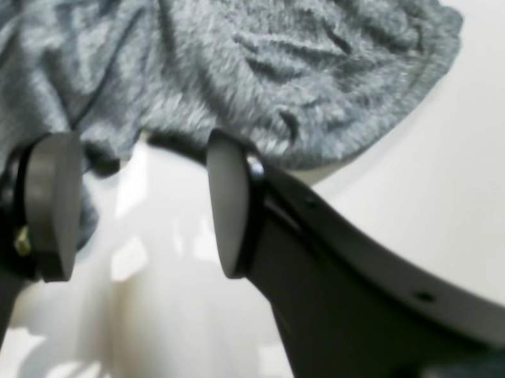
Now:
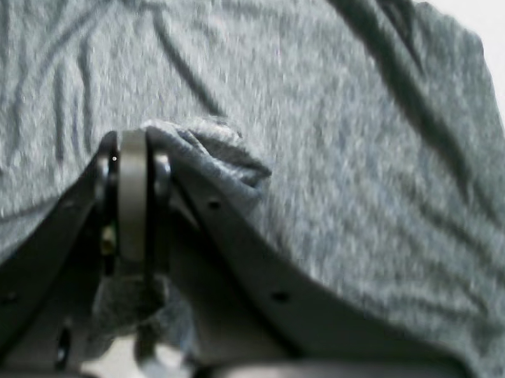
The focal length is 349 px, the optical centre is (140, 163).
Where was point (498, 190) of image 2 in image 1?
out of view
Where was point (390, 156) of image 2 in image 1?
out of view
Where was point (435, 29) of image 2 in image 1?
out of view
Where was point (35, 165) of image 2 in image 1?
out of view
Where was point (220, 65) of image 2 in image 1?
out of view
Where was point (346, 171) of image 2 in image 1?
out of view
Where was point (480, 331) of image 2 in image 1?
[342, 70]
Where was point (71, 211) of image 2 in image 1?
on the gripper
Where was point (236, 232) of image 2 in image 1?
on the gripper
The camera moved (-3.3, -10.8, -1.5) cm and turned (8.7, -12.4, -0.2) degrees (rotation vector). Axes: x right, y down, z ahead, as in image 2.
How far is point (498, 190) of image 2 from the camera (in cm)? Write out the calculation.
Match in image 1: out of view, so can't triangulate
Estimated depth ≈ 19.7 cm
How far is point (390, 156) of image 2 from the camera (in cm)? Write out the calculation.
Match in image 1: out of view, so can't triangulate
Estimated depth ≈ 21.9 cm
